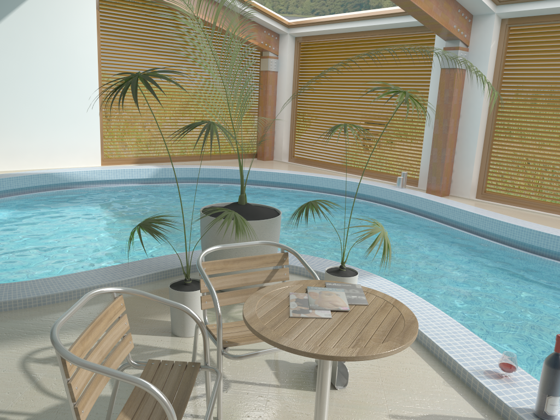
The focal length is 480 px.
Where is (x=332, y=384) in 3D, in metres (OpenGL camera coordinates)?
(0.30, -0.98, -2.73)

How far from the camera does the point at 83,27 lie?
9144mm

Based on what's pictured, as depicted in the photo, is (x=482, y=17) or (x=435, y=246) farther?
(x=482, y=17)

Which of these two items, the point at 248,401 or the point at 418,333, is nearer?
the point at 248,401

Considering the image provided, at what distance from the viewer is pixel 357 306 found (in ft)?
6.66

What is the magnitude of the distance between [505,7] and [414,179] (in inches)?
137

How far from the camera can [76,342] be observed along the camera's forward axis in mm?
1716

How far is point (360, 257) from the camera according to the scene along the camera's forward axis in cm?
583

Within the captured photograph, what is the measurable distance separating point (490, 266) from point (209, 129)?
14.1 ft

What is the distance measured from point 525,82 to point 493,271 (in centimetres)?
402

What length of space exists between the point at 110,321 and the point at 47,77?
8.30 m

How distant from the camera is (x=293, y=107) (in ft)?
39.2

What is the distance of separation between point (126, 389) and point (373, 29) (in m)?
9.05

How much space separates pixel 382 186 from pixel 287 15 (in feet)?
32.1

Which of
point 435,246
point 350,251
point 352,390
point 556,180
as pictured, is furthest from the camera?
point 556,180

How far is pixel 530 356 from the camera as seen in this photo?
3.68 meters

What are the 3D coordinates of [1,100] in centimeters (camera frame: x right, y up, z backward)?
(-489, 192, -852)

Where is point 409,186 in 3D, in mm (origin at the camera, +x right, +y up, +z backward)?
(2562, 469, -9566)

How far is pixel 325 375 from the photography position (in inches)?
78.6

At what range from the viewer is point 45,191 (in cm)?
851

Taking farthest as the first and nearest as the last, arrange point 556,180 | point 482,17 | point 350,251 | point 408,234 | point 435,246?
point 556,180 > point 482,17 > point 408,234 > point 435,246 > point 350,251

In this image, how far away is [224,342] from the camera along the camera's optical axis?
2.38m

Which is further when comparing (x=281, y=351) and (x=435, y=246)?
(x=435, y=246)
